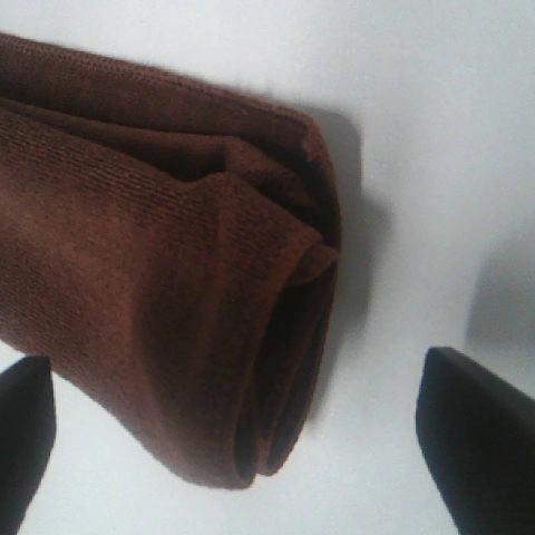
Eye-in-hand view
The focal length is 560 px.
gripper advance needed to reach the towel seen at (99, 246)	1.7 inches
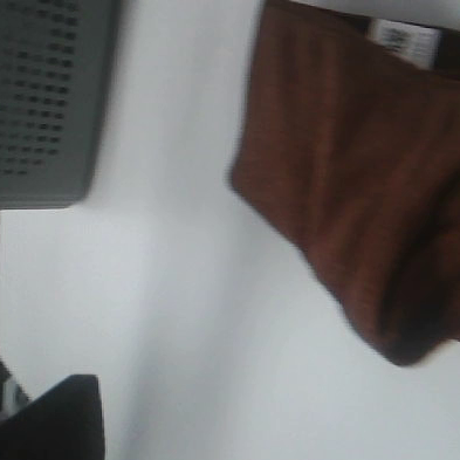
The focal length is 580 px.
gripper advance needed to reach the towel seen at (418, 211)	3.1 inches
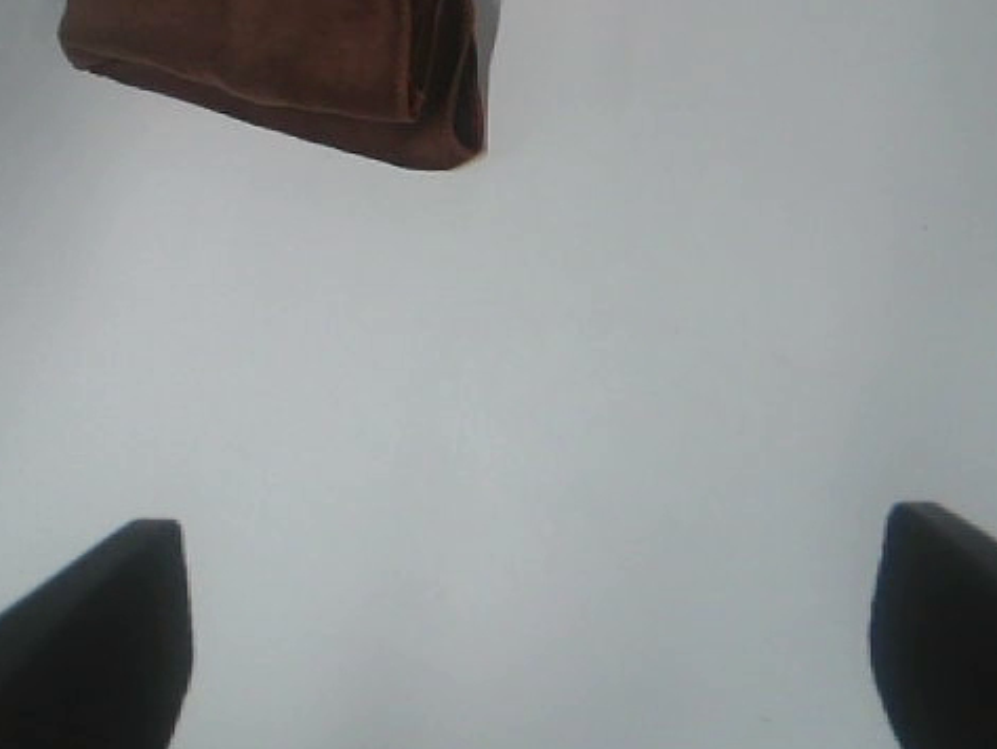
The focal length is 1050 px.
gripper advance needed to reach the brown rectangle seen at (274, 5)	12.6 inches
